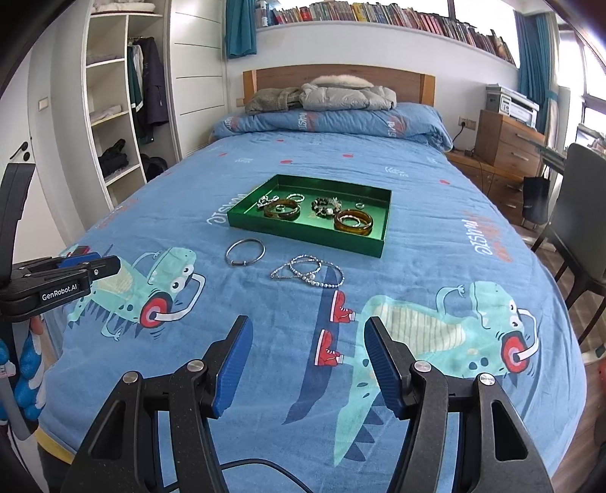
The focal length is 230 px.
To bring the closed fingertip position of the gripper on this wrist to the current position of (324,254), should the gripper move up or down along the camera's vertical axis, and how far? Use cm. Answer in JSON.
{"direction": "up", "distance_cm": 4.3}

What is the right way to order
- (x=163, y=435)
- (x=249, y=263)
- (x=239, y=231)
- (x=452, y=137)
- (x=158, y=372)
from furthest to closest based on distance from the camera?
1. (x=452, y=137)
2. (x=239, y=231)
3. (x=249, y=263)
4. (x=158, y=372)
5. (x=163, y=435)

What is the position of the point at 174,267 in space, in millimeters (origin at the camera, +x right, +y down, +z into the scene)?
(-244, 16, 375)

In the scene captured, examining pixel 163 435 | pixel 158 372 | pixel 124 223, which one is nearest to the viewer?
pixel 163 435

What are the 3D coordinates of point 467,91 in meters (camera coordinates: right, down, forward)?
(1.310, -1.375, 1.205)

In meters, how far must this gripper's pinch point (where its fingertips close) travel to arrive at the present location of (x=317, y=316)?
0.171

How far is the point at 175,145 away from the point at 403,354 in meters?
1.837

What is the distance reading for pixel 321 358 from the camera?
9.92 inches

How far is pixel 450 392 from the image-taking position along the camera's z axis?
2.45 inches

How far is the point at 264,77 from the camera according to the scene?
1.509 metres

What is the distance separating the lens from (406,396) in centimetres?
6.5

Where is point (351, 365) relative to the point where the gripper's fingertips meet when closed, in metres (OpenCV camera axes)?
(0.048, 0.084, 0.114)

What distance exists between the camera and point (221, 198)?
22.39 inches

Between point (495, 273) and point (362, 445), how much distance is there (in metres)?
0.370

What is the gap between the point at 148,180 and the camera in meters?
1.337

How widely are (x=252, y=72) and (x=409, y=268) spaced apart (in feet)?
6.734

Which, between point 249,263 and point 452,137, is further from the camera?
point 452,137

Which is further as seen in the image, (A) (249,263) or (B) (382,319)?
(A) (249,263)

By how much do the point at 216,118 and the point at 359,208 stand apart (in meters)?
1.867

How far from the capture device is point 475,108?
4.179 feet

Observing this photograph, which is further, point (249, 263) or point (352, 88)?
point (352, 88)

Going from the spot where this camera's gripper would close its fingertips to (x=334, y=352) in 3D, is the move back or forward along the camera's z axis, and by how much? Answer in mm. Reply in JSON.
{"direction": "forward", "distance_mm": 128}

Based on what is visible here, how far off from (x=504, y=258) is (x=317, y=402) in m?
0.457

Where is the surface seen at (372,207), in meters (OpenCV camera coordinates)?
(0.145, -0.117, 0.509)

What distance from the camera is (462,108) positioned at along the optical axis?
1.321 meters

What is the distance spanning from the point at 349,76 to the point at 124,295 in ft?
5.584

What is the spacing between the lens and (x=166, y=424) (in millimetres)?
177
